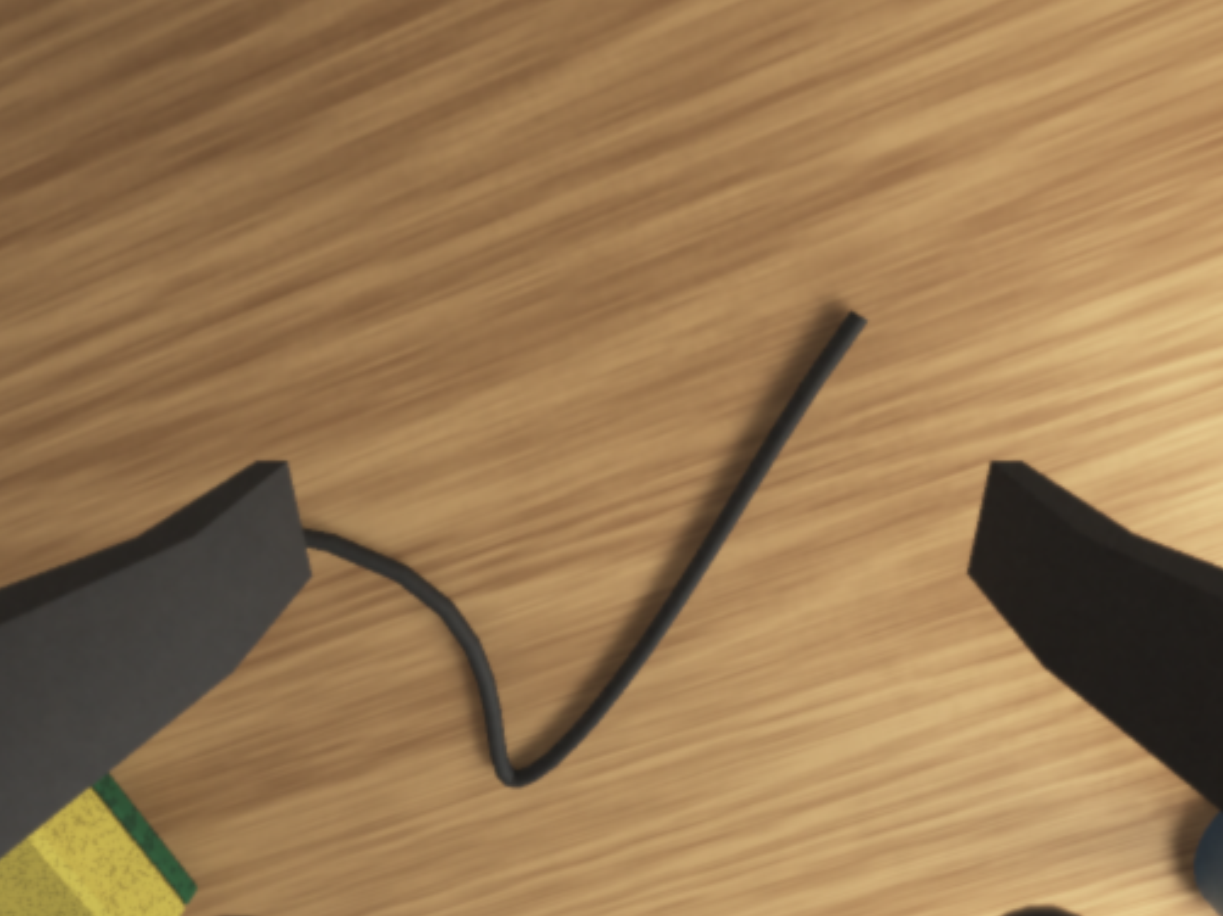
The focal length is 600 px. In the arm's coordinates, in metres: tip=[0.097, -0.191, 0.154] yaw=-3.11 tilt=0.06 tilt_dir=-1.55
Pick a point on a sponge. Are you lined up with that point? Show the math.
Sponge: at (84, 880)
Spot straight below the gripper: (642, 368)
Gap right in the picture: about -0.192 m
Gap up in the picture: about -0.176 m
Picture right, in the arm's axes = (cos(yaw), sin(yaw)) = (cos(-3.11), sin(-3.11)) = (-1.000, -0.032)
Picture up, in the arm's axes = (-sin(yaw), cos(yaw)) = (0.032, -1.000)
Move = gap right * picture right + gap up * picture up = -0.192 * (-1.000, -0.032) + (-0.176) * (0.032, -1.000) = (0.186, 0.182) m
New position = tip + move = (0.097, -0.191) + (0.186, 0.182) = (0.283, -0.009) m
Length of the move = sqrt(0.186^2 + 0.182^2) = 0.260 m
Lined up (within 0.02 m)? 0.260 >= 0.02, so no
